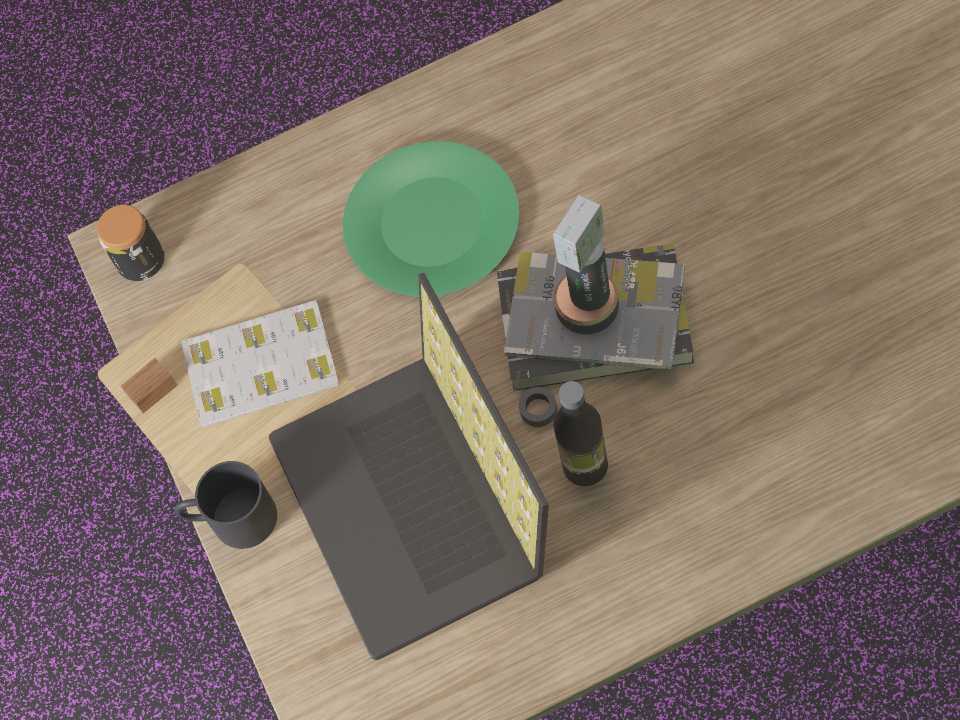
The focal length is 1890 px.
**Depth of the book at (259, 363) from the viewer? Roughly is fine.**
2.6 m

**What depth does the camera see pixel (571, 584) at? Roughly is fine.**
2.4 m

**Need depth of the block at (149, 385) from the camera. Roughly is fine.**
2.6 m

**So how far away from us is the bottle at (579, 437) in this picture? Roughly is fine.**
2.3 m

**Please compare pixel (128, 681) and pixel (537, 567) and say which is nearer to the camera.**
Pixel (537, 567)

**Tell me how far into the scene pixel (345, 529) sits, measured from the camera. Roughly is fine.**
2.5 m

